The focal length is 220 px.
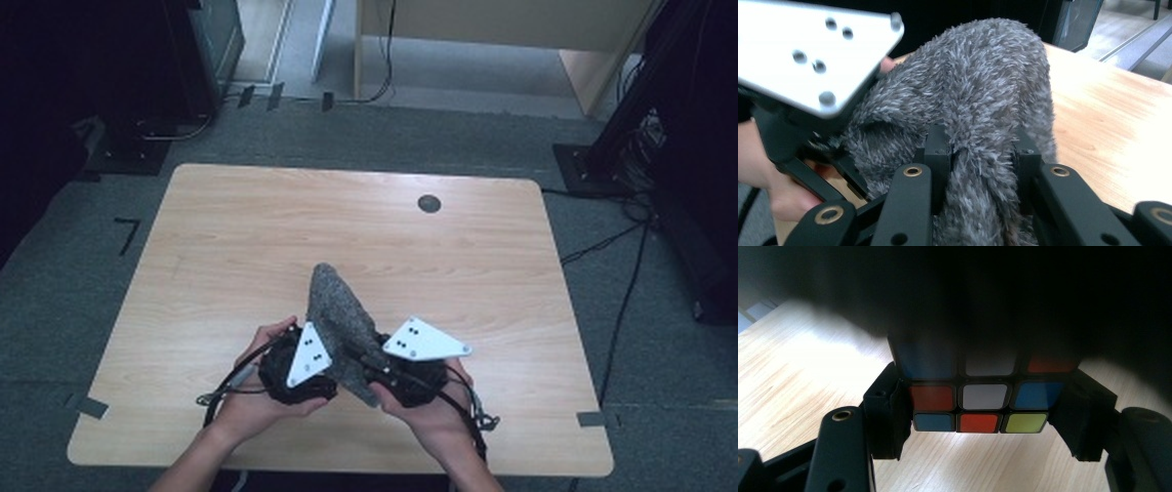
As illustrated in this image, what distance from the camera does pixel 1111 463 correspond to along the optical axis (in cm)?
6.8

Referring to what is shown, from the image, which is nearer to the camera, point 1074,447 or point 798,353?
point 1074,447

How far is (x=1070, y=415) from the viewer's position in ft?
0.265

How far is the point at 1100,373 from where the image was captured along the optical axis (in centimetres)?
18.0

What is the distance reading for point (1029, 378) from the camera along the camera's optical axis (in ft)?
0.264

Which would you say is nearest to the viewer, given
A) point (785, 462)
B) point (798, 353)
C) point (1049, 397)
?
point (785, 462)

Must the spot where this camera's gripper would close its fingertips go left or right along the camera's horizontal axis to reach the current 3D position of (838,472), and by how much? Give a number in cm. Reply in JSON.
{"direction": "left", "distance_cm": 3.6}

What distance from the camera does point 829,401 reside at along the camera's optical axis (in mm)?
229

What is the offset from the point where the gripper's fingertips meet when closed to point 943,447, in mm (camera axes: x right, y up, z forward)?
(-19, -54, 60)

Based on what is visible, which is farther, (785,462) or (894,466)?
(894,466)

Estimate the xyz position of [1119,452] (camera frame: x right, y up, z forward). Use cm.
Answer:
(4.9, -2.5, 6.6)

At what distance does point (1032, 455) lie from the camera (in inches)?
6.12

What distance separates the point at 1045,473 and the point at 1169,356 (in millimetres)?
140

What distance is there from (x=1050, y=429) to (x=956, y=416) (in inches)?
4.04

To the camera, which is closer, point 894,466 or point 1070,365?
point 1070,365

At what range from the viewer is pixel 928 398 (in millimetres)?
87

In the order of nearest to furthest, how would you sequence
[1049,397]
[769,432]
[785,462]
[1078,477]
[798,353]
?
[785,462]
[1049,397]
[1078,477]
[769,432]
[798,353]

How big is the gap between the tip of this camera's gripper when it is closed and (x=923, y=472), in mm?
93

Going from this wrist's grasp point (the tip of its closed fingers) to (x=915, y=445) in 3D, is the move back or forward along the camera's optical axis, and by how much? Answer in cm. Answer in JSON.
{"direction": "forward", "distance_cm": 6.6}

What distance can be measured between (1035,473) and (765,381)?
0.318 m

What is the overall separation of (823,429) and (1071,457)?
0.151m

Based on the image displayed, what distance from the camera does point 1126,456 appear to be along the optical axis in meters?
0.063

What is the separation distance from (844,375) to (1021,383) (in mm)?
220

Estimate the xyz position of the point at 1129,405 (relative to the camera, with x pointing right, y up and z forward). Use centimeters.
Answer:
(12.7, -2.6, 16.0)

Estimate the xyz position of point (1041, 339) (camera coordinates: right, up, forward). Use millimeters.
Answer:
(28, 9, 71)

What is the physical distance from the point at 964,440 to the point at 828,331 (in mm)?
251

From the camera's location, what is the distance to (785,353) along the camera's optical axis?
29.9 centimetres
